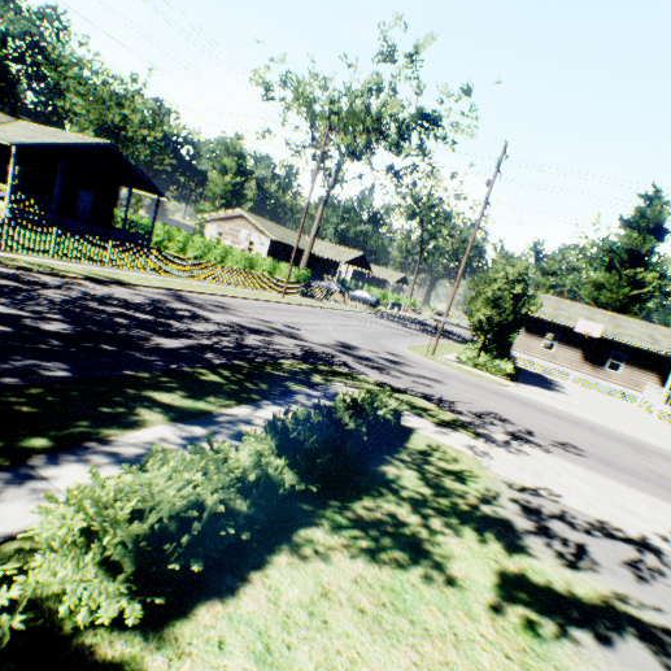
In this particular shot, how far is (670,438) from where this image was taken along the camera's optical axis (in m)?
20.9

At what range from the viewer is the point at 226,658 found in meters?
3.14

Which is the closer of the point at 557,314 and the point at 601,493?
the point at 601,493

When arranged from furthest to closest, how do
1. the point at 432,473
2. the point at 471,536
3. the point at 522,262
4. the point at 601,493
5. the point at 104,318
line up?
the point at 522,262
the point at 104,318
the point at 601,493
the point at 432,473
the point at 471,536

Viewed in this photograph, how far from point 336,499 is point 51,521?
140 inches

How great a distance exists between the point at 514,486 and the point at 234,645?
6.83 meters

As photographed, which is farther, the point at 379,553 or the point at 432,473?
the point at 432,473

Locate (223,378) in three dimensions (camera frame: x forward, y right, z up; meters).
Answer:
(9.38, -2.50, -0.99)

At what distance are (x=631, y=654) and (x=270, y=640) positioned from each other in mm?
4162

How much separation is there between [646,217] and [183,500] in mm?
51289

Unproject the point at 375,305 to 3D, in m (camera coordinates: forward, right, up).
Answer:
(52.93, 5.17, 3.64)

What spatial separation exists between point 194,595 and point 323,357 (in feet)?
37.9

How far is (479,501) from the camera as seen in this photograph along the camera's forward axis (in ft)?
23.4

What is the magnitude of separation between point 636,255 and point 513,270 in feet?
93.5

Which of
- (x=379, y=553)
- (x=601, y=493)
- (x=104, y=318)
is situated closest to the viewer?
(x=379, y=553)

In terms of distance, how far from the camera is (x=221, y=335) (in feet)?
45.3

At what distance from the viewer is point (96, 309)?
12.4 m

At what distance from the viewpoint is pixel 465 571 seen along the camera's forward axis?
5.05 metres

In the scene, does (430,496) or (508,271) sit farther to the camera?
(508,271)

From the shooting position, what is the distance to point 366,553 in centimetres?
487

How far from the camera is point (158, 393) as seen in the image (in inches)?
296

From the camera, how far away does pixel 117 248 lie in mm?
20834

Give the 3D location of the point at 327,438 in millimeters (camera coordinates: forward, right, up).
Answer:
(6542, -118, -1651)
